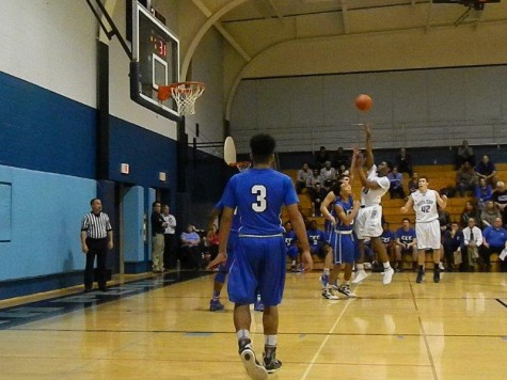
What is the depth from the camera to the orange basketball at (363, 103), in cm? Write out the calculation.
Edge pixels: (355, 102), (372, 102)
Physical size parallel to the image plane: about 27.0 cm
Size in pixels = 372 - 355 = 17 px
Focal length: about 630 px
Distance = focal length * physical size / size in pixels = 630 * 27.0 / 17 = 1000.6 cm
